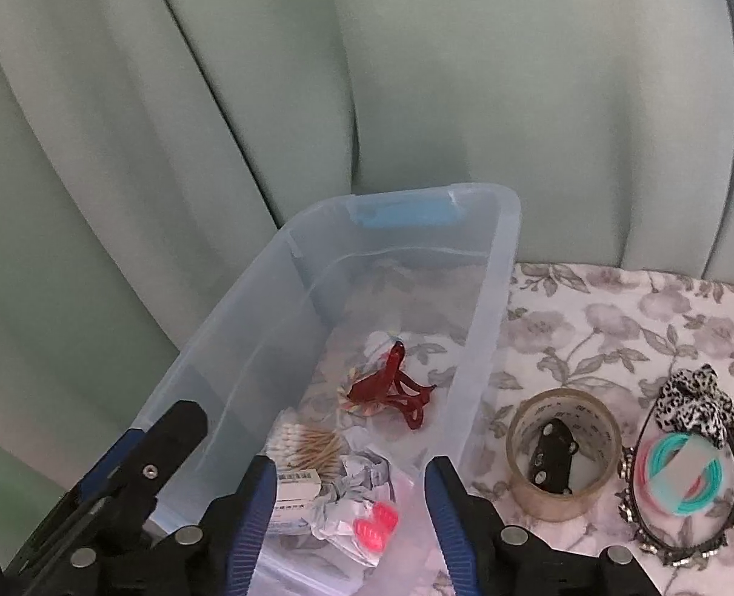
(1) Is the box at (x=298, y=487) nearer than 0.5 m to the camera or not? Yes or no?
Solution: yes
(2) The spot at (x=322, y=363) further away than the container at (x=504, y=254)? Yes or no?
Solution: yes
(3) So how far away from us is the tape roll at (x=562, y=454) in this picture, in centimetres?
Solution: 23.4 cm
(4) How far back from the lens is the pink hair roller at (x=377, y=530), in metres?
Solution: 0.199 m
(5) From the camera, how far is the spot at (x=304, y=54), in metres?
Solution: 0.283 m
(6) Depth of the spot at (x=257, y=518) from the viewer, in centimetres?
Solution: 8.3 cm
